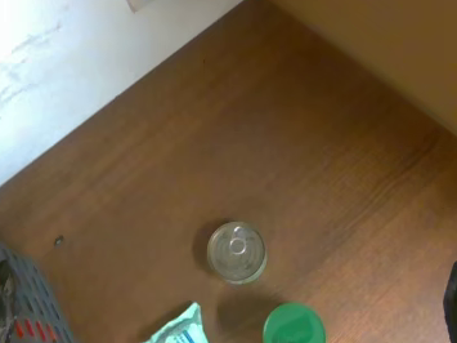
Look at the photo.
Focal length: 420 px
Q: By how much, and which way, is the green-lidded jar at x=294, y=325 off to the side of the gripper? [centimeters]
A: 6.1 centimeters to the right to line up with the green-lidded jar at x=294, y=325.
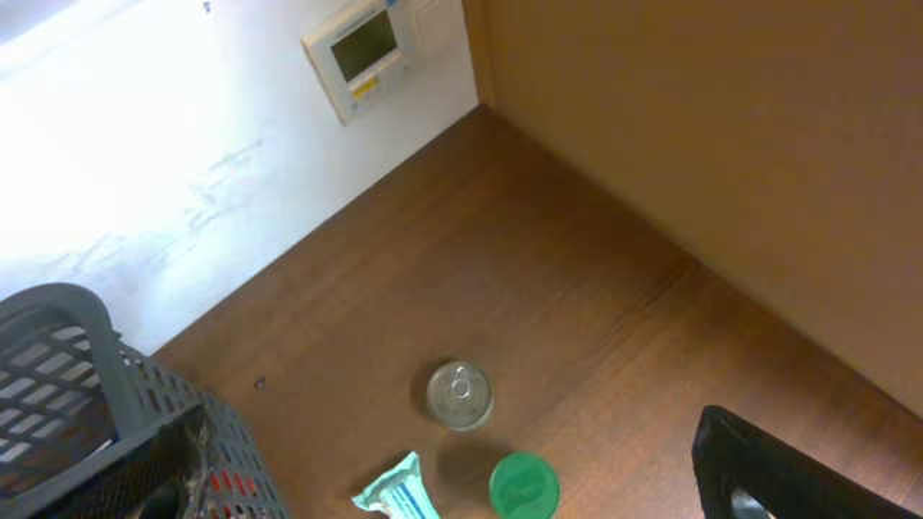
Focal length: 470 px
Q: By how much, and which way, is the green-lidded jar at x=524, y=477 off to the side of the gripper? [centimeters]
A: 6.1 centimeters to the right to line up with the green-lidded jar at x=524, y=477.
